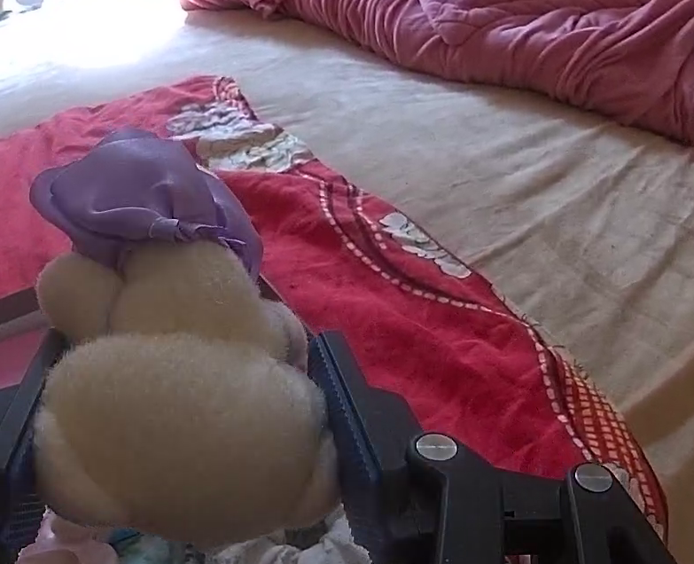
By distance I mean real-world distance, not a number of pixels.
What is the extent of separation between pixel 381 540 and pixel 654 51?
600mm

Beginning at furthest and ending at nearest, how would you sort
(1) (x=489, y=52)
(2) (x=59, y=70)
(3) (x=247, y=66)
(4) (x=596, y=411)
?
(2) (x=59, y=70), (3) (x=247, y=66), (1) (x=489, y=52), (4) (x=596, y=411)

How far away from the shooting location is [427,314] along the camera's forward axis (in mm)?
339

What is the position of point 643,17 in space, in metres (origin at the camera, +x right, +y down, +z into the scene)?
(0.357, -0.269, 0.503)

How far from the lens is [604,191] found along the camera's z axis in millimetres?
436

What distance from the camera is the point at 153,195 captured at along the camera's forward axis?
0.353ft

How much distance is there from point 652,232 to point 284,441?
0.400 m

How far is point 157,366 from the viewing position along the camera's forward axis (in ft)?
0.289

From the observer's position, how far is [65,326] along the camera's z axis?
0.337ft

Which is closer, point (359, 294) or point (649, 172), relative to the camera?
point (359, 294)

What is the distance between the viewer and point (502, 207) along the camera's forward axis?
0.429 meters

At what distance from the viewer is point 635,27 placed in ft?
1.657

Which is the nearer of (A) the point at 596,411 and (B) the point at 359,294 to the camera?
(A) the point at 596,411

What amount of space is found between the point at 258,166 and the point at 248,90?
0.216 metres

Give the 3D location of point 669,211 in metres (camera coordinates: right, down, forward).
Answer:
(0.280, -0.045, 0.406)

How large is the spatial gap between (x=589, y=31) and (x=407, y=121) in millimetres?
241

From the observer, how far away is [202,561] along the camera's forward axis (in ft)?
0.681

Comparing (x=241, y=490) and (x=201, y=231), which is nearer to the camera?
(x=241, y=490)

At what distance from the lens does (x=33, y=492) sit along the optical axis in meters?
0.075

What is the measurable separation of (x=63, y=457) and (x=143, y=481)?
1.4 centimetres

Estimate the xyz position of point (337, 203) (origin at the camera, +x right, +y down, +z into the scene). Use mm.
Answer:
(-7, -60, 423)

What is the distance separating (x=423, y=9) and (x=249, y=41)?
327 mm

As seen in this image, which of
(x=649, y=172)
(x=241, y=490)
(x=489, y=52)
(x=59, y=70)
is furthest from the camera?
(x=59, y=70)
